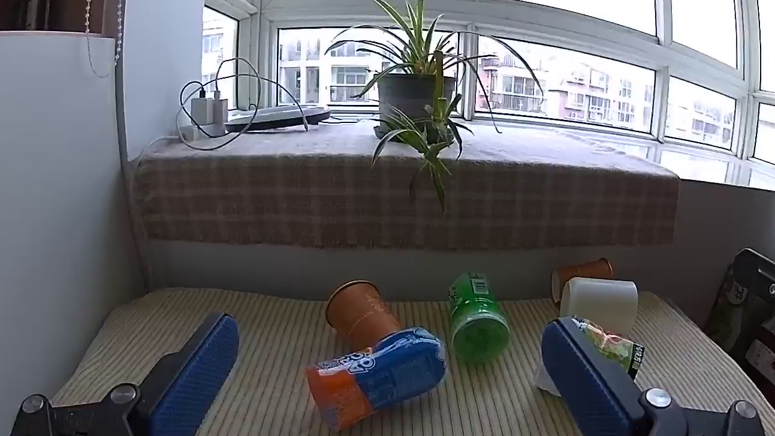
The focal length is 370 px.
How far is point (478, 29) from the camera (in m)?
1.121
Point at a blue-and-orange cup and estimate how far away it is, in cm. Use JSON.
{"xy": [377, 377], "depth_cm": 29.2}
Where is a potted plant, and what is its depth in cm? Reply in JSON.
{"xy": [416, 92], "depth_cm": 57.8}
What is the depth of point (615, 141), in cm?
119.4
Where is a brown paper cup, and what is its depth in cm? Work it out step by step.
Location: (360, 312)
Endpoints: (336, 332), (383, 299)
Span in pixels = sqrt((383 - 336)**2 + (332 - 299)**2) = 57 px
Physical span ~ 6.3 cm
Depth = focal length * physical span / span in pixels = 370 * 6.3 / 57 = 40.9 cm
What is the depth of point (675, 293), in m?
0.589
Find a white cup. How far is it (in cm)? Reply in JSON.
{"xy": [602, 302], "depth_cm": 40.1}
